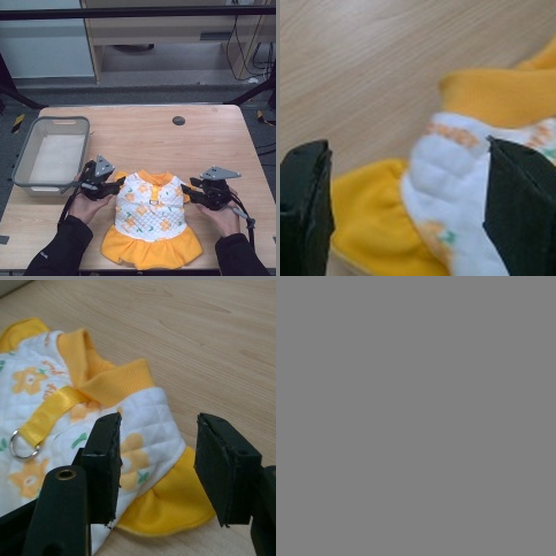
### Need depth of pixel (516, 191) from the camera. Use inches.
3.5 inches.

### Give the depth of the yellow sleeve at (383, 217) relative to the camera. Use inches.
6.4 inches.

### distance from camera to pixel (387, 269), in inches?
6.1 inches.

### How much distance lies between the yellow sleeve at (383, 217) and pixel (387, 269), point to point, in inches?
0.8 inches.

